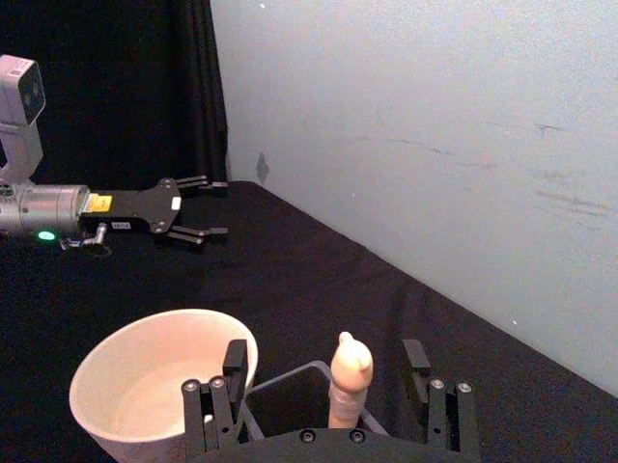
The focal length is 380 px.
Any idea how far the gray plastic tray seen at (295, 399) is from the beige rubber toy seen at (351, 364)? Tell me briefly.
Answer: Straight line: 7.4 centimetres.
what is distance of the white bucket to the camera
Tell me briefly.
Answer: 30.4 centimetres or so.
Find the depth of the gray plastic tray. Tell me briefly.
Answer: 21.1 centimetres from the camera.
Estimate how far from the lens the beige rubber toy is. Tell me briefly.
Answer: 15.4 centimetres or so.
